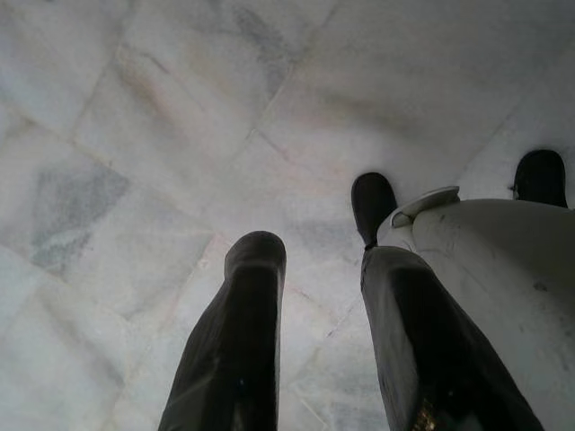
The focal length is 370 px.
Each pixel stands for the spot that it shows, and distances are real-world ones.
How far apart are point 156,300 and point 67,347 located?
8.79 inches

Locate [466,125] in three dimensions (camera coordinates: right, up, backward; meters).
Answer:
(0.272, 0.139, -0.564)

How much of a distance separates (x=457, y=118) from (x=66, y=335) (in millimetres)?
820

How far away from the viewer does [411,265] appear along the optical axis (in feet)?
0.26

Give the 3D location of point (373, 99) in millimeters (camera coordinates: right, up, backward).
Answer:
(130, 182, -575)

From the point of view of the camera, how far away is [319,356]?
661 mm

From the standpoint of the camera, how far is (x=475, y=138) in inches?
22.26

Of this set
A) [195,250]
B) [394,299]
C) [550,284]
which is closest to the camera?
[394,299]

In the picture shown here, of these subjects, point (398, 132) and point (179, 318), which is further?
point (179, 318)

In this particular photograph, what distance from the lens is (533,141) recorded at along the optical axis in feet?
1.82

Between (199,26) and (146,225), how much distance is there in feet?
1.15

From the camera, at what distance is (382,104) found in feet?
1.89

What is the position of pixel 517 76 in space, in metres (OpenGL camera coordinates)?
(0.338, 0.206, -0.543)

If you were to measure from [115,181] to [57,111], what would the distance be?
6.18 inches

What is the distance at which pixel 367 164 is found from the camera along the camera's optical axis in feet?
1.95

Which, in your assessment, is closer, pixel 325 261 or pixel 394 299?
pixel 394 299

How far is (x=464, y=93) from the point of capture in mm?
556

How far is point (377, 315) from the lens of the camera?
0.08m

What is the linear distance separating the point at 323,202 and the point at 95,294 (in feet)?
1.55

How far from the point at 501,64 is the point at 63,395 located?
3.295 feet

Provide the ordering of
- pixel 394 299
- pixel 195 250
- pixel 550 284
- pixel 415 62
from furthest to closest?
pixel 195 250
pixel 415 62
pixel 550 284
pixel 394 299

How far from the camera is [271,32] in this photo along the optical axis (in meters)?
0.58
